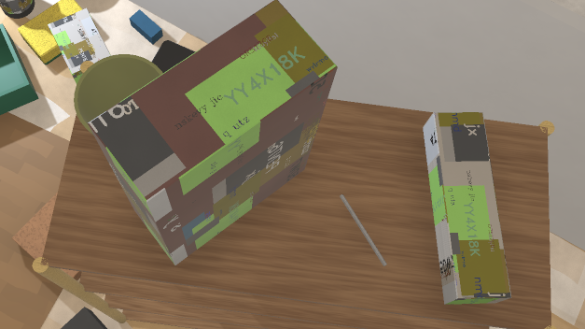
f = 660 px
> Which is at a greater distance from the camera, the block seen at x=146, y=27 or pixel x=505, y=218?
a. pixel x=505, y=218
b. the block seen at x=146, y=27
b. the block seen at x=146, y=27
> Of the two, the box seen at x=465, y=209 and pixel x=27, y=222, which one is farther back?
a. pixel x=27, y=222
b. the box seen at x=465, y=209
a. pixel x=27, y=222
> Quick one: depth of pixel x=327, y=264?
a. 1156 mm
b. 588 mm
b. 588 mm
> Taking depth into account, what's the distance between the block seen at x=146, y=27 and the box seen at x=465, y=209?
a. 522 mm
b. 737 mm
b. 737 mm
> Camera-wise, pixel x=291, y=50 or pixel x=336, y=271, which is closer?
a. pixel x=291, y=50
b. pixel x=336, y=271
a. pixel x=291, y=50
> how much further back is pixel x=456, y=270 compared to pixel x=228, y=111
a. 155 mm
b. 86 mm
a. 155 mm
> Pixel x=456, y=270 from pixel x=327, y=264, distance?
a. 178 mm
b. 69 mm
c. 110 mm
c. 110 mm
